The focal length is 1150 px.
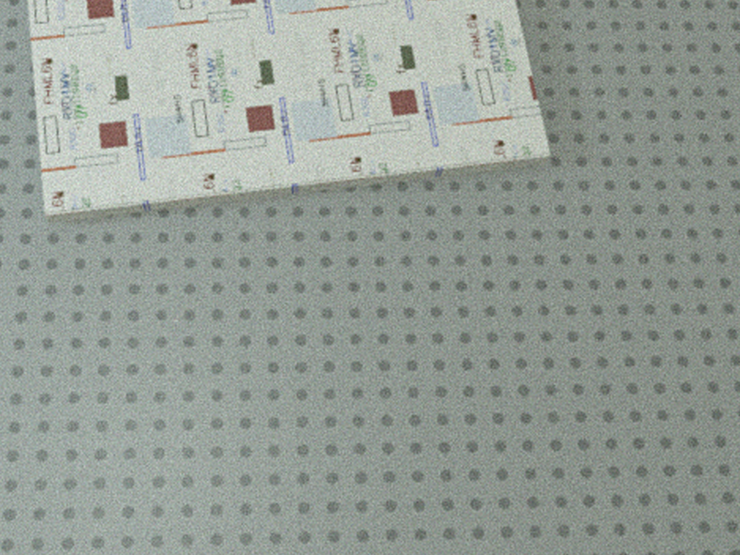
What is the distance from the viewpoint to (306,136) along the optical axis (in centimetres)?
52.1

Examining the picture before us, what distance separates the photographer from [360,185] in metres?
0.525

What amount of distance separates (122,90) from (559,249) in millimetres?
211

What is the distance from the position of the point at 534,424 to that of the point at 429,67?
0.171 metres

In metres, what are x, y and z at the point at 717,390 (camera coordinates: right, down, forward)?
(0.152, 0.049, 0.509)

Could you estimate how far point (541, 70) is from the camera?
0.552 m

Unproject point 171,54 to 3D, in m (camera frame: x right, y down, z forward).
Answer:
(-0.091, -0.103, 0.528)

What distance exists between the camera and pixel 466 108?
1.744 feet

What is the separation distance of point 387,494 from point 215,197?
150 mm

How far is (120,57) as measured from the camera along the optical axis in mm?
525

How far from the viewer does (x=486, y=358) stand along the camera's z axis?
1.655 feet

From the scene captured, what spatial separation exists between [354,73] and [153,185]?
10.6 cm

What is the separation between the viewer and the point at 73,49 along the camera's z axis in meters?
0.525

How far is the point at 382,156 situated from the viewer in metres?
0.520

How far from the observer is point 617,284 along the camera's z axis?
52.1 centimetres

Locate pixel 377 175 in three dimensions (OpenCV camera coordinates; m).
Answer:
(0.004, -0.046, 0.518)
